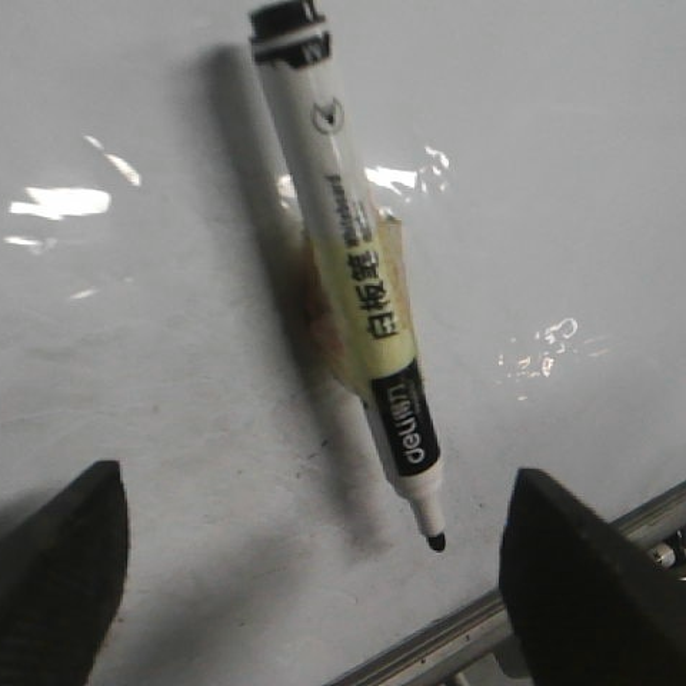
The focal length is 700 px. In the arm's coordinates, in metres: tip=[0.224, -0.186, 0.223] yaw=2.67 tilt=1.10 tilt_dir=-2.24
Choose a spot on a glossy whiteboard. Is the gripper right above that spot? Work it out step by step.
Glossy whiteboard: pixel (85, 299)
Spot straight below the gripper: (194, 641)
Error right in the image ≈ -0.045 m
Error up in the image ≈ 0.042 m
Image right, in the arm's axes = (cos(yaw), sin(yaw)) = (cos(2.67), sin(2.67)) = (-0.891, 0.454)
Image up, in the arm's axes = (-sin(yaw), cos(yaw)) = (-0.454, -0.891)
Move = error right × image right + error up × image up = -0.045 × (-0.891, 0.454) + 0.042 × (-0.454, -0.891) = (0.021, -0.058) m
Target = tip + move = (0.224, -0.186) + (0.021, -0.058) = (0.245, -0.244) m
Length of the move = √(0.021² + (-0.058)²) = 0.062 m
Lined up (within 0.02 m)? 0.062 ≥ 0.02, so no
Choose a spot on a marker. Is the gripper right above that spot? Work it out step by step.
Marker: pixel (290, 42)
Spot straight below the gripper: (194, 641)
Error right in the image ≈ -0.023 m (measured parallel to the ground, though from here the point appears right of the landing spot)
Error up in the image ≈ 0.071 m
Image right, in the arm's axes = (cos(yaw), sin(yaw)) = (cos(2.67), sin(2.67)) = (-0.891, 0.454)
Image up, in the arm's axes = (-sin(yaw), cos(yaw)) = (-0.454, -0.891)
Move = error right × image right + error up × image up = -0.023 × (-0.891, 0.454) + 0.071 × (-0.454, -0.891) = (-0.012, -0.074) m
Target = tip + move = (0.224, -0.186) + (-0.012, -0.074) = (0.212, -0.260) m
Length of the move = √((-0.012)² + (-0.074)²) = 0.075 m
Lined up (within 0.02 m)? 0.075 ≥ 0.02, so no
